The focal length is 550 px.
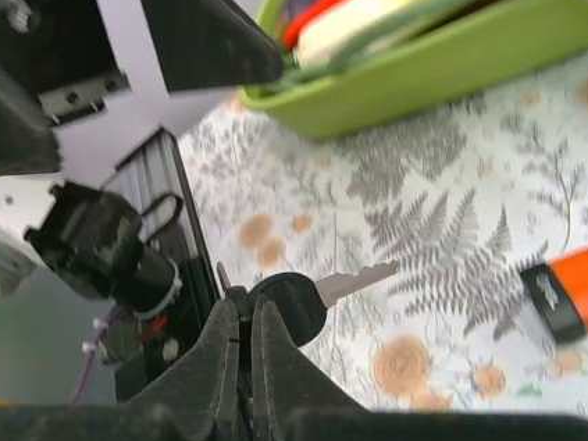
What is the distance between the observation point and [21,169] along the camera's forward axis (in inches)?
5.92

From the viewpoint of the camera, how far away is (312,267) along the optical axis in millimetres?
454

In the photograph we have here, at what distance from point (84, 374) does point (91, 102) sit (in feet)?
1.306

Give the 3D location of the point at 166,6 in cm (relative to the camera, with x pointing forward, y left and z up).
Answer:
(22.4, 5.3, 8.8)

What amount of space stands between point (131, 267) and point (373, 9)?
0.306 meters

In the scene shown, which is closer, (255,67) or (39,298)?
(255,67)

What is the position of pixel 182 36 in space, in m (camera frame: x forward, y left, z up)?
(0.226, 0.046, 0.076)

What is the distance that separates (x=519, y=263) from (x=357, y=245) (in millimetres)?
126

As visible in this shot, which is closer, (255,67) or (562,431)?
(562,431)

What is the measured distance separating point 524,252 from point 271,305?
0.264 m

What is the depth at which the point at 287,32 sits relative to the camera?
55.2 centimetres

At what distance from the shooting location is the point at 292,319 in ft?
0.516

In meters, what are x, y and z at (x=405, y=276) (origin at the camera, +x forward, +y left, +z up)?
(0.397, -0.079, -0.040)

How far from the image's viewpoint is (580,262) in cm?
31.2

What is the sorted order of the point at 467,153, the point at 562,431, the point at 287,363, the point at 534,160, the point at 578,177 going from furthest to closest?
the point at 467,153, the point at 534,160, the point at 578,177, the point at 287,363, the point at 562,431

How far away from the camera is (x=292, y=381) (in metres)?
0.089

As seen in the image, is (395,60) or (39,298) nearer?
(395,60)

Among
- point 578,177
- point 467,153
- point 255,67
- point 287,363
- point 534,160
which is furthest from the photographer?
point 467,153

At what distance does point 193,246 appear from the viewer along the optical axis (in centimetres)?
56.3

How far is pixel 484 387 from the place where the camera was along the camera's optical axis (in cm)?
32.0

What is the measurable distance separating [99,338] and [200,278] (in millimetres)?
145

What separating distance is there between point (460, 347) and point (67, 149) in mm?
609

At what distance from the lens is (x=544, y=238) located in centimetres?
35.4
